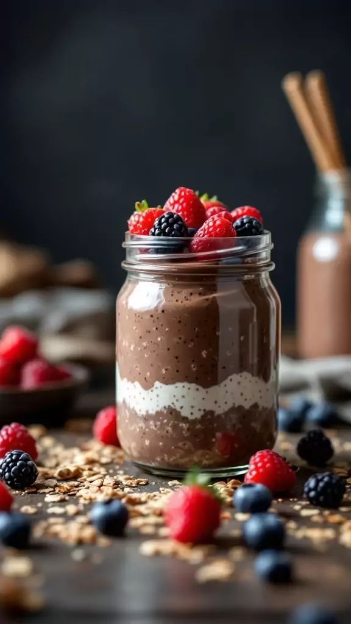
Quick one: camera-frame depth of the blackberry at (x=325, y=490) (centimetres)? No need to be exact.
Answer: Roughly 53cm
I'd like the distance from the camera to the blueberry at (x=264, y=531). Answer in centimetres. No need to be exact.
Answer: Roughly 48cm
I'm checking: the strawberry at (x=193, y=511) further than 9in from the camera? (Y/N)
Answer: Y
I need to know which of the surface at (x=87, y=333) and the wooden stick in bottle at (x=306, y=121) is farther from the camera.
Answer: The surface at (x=87, y=333)
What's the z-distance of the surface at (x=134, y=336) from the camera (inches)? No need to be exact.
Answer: Roughly 22in
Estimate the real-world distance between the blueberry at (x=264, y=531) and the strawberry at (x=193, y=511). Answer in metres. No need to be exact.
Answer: Roughly 0.03m
